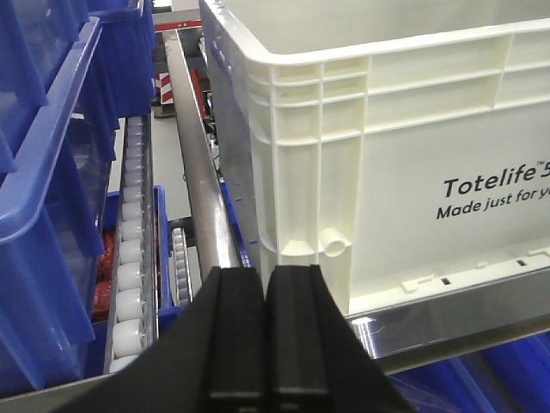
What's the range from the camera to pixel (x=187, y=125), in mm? About 661 millimetres.
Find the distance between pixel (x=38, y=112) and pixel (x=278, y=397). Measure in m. About 0.314 metres.
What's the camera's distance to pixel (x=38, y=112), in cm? About 31.8 centimetres.
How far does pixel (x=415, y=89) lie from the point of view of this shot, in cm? About 24.9 centimetres.
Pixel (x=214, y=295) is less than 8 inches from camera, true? Yes.
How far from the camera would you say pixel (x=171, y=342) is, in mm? About 82 millimetres.
